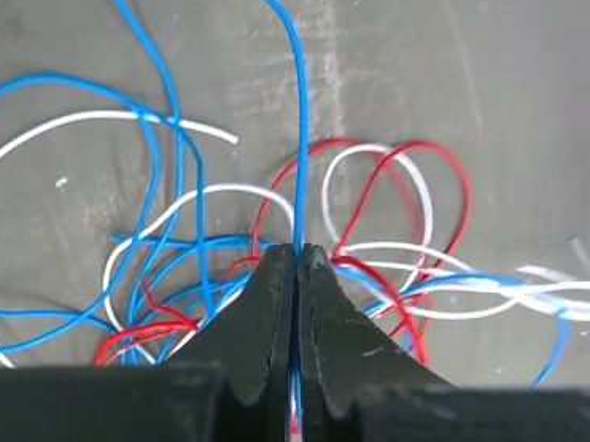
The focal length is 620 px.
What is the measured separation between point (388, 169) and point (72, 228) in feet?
0.421

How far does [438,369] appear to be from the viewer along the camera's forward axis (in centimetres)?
31.5

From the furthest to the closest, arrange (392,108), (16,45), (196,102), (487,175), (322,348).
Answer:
(487,175) → (392,108) → (196,102) → (16,45) → (322,348)

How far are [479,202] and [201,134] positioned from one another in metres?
0.134

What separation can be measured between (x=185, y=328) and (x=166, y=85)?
0.096 m

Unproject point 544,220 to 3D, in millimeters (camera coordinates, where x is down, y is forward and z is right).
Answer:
(-1, 303, 122)

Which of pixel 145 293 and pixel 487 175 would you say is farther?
pixel 487 175

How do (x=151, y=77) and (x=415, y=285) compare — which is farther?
(x=415, y=285)

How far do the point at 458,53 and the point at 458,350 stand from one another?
0.487 ft

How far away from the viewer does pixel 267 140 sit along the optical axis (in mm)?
239

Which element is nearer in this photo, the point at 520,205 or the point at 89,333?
the point at 89,333

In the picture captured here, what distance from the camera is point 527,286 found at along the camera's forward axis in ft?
1.036

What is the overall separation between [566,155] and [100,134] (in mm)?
212

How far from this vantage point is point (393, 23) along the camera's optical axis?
239 mm

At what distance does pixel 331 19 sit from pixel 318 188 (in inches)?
2.64

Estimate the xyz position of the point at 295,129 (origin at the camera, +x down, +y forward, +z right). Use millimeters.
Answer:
(-36, 241, 0)

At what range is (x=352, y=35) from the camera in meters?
0.235

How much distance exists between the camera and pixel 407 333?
0.982ft

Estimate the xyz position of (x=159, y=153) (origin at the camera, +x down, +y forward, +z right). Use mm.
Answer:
(-25, 227, -50)

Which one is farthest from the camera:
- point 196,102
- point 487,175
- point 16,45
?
point 487,175

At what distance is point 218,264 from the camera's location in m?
0.251

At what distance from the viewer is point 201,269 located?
24.9cm

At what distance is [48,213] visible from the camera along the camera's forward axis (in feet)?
0.726
